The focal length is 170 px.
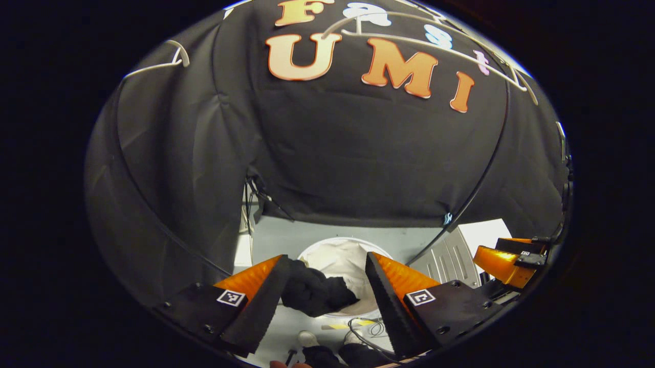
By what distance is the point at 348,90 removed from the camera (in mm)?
623

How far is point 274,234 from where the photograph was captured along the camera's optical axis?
1.08 m

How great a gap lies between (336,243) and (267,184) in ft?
2.26

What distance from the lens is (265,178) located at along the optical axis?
41.04 inches

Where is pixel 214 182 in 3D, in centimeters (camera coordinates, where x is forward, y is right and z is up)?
(67.1, -55.6, 2.3)

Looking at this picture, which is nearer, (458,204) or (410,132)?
(410,132)

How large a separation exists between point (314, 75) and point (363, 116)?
32.6 cm

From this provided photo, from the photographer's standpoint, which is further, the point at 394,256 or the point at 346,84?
the point at 394,256

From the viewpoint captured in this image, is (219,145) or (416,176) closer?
(219,145)

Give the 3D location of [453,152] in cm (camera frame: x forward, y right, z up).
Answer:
(76.3, 77.7, 23.5)

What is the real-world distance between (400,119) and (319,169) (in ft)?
1.90

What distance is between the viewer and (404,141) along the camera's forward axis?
0.80 meters

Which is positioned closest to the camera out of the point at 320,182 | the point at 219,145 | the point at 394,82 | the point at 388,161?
the point at 394,82

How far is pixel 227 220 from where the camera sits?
787mm

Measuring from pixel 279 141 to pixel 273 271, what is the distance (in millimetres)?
868

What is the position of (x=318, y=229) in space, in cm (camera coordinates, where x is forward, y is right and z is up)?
(120.3, -6.7, -37.1)

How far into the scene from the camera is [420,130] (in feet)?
2.38

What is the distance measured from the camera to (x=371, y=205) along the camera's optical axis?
123.6cm

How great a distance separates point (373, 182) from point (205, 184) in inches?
38.70

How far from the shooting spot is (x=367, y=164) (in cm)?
94.8

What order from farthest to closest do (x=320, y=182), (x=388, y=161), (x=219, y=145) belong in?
(x=320, y=182) → (x=388, y=161) → (x=219, y=145)

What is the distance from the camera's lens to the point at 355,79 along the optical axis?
57.5 cm

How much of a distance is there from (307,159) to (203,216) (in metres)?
0.68
